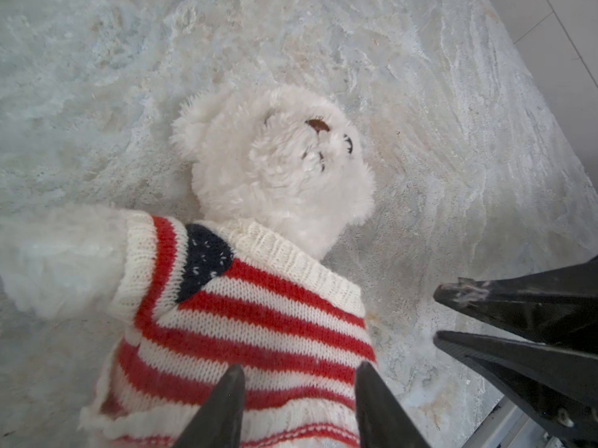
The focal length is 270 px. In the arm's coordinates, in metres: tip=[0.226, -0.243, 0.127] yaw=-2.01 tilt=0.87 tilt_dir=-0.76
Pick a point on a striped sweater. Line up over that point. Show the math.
Striped sweater: pixel (224, 297)
Going straight down, the gripper lands at: (268, 365)
Offset right in the image ≈ -0.023 m
Offset up in the image ≈ 0.028 m
Image right, in the arm's axes = (cos(yaw), sin(yaw)) = (cos(-2.01), sin(-2.01)) = (-0.425, -0.905)
Image up, in the arm's axes = (-sin(yaw), cos(yaw)) = (0.905, -0.425)
Move = offset right × image right + offset up × image up = -0.023 × (-0.425, -0.905) + 0.028 × (0.905, -0.425) = (0.035, 0.009) m
Goal = tip + move = (0.226, -0.243) + (0.035, 0.009) = (0.261, -0.234) m
Length of the move = √(0.035² + 0.009²) = 0.036 m
Already lined up (within 0.02 m)? 0.036 ≥ 0.02, so no
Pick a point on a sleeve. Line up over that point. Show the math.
Sleeve: pixel (176, 255)
Going straight down, the gripper lands at: (268, 365)
Offset right in the image ≈ -0.045 m
Offset up in the image ≈ 0.045 m
Image right, in the arm's axes = (cos(yaw), sin(yaw)) = (cos(-2.01), sin(-2.01)) = (-0.425, -0.905)
Image up, in the arm's axes = (-sin(yaw), cos(yaw)) = (0.905, -0.425)
Move = offset right × image right + offset up × image up = -0.045 × (-0.425, -0.905) + 0.045 × (0.905, -0.425) = (0.060, 0.022) m
Goal = tip + move = (0.226, -0.243) + (0.060, 0.022) = (0.286, -0.221) m
Length of the move = √(0.060² + 0.022²) = 0.064 m
Already lined up (within 0.02 m)? 0.064 ≥ 0.02, so no
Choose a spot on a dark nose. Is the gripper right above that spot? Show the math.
Dark nose: pixel (316, 122)
Going straight down, the gripper lands at: (268, 365)
Offset right in the image ≈ 0.014 m
Offset up in the image ≈ 0.109 m
Image right, in the arm's axes = (cos(yaw), sin(yaw)) = (cos(-2.01), sin(-2.01)) = (-0.425, -0.905)
Image up, in the arm's axes = (-sin(yaw), cos(yaw)) = (0.905, -0.425)
Move = offset right × image right + offset up × image up = 0.014 × (-0.425, -0.905) + 0.109 × (0.905, -0.425) = (0.093, -0.059) m
Goal = tip + move = (0.226, -0.243) + (0.093, -0.059) = (0.319, -0.302) m
Length of the move = √(0.093² + (-0.059)²) = 0.110 m
Lined up (within 0.02 m)? 0.110 ≥ 0.02, so no
